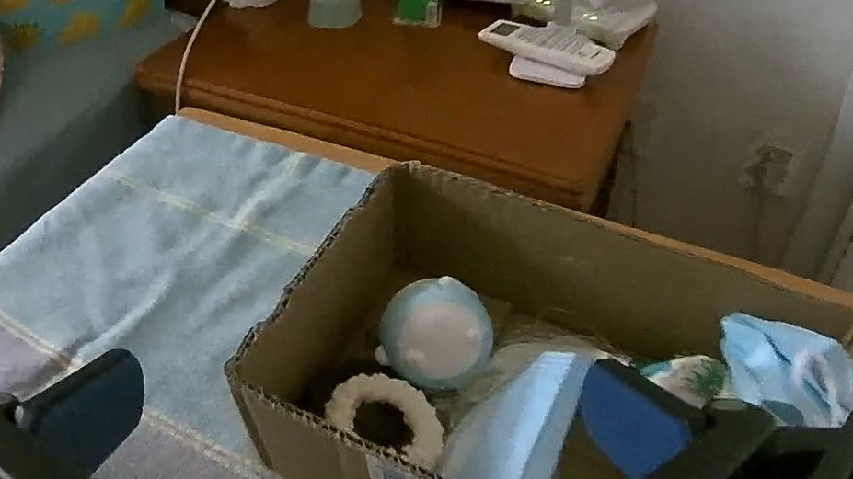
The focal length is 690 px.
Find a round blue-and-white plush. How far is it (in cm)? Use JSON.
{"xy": [436, 331], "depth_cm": 26.1}
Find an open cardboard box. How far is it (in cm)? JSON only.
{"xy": [298, 308], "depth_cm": 25.8}
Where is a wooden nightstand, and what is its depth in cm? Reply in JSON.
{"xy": [390, 96], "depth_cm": 61.7}
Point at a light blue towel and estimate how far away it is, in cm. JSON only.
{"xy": [169, 234], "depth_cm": 38.9}
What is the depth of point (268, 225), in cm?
39.5
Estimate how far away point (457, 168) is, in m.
0.556
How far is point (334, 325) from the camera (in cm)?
28.6
